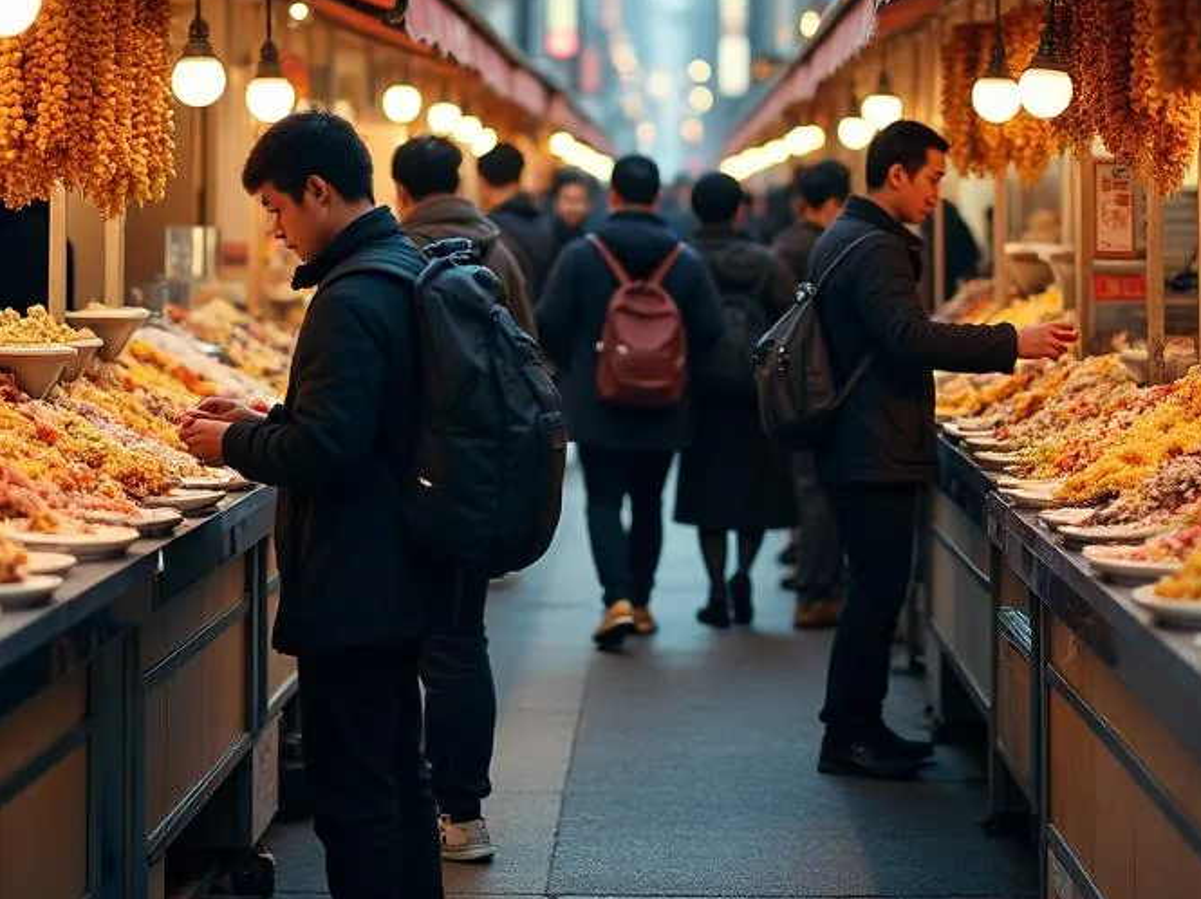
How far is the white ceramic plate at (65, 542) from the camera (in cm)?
573.8
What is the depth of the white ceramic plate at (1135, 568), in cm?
547.3
